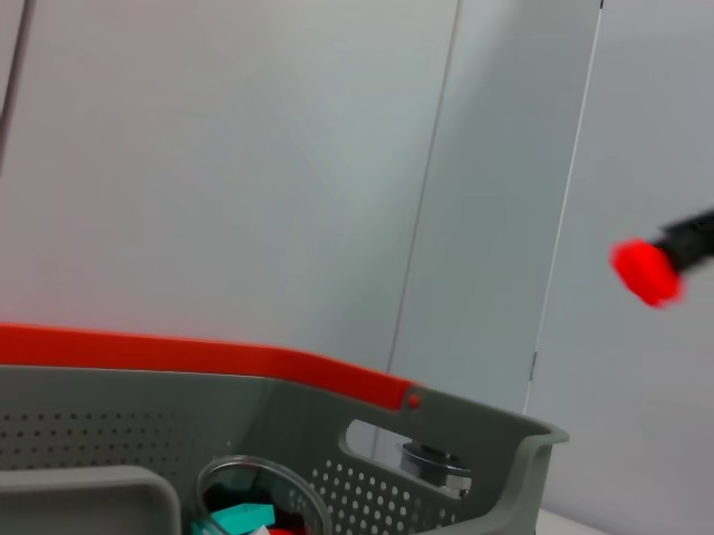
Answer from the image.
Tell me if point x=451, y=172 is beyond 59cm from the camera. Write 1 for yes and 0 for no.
1

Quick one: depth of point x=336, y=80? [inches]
23

